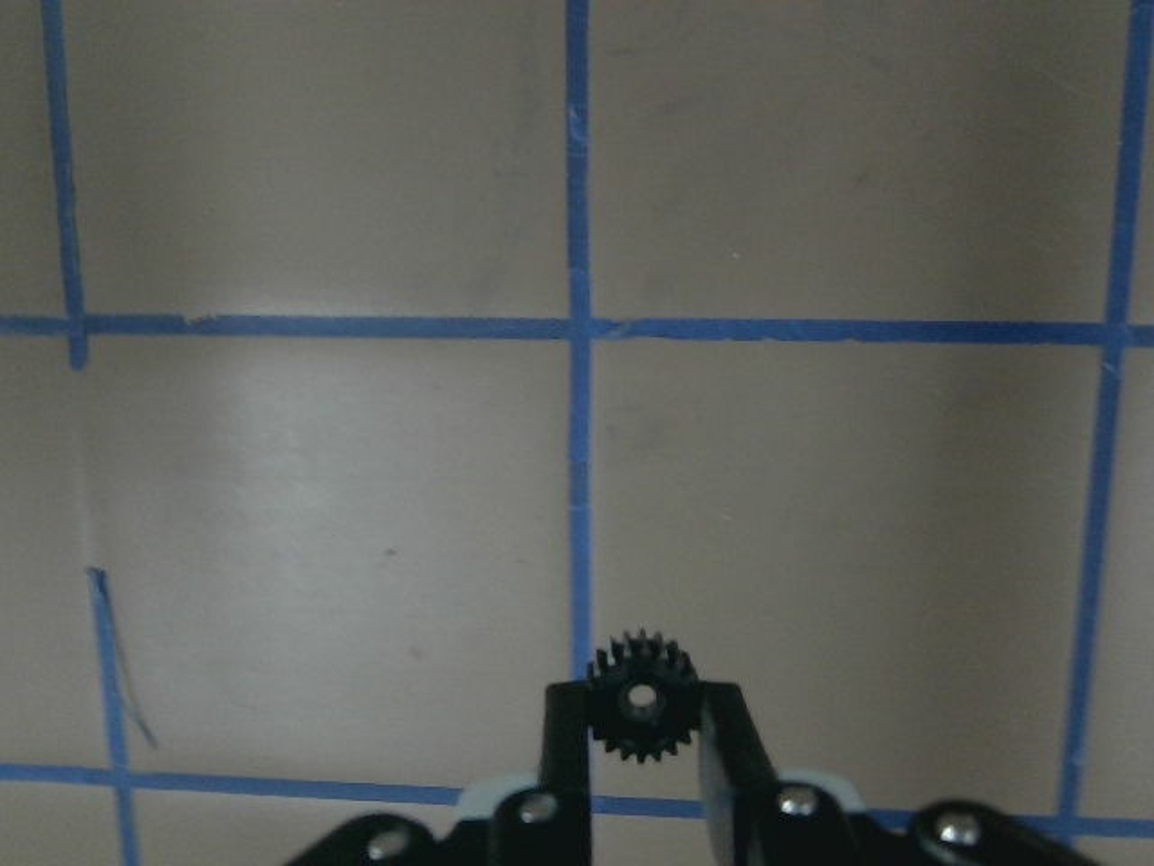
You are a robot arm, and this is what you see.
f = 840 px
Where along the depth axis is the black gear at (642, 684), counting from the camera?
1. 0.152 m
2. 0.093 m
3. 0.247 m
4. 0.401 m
1
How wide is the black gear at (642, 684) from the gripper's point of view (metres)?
0.020 m
